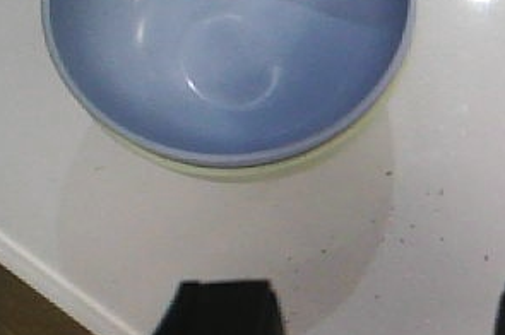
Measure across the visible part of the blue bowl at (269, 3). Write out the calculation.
Actual size ≈ 13.3 cm
Edges: (43, 3), (411, 3)
Size in the image = 411 - 43 = 368 px
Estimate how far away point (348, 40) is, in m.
0.350
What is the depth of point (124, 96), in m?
0.322
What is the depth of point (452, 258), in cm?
34.0
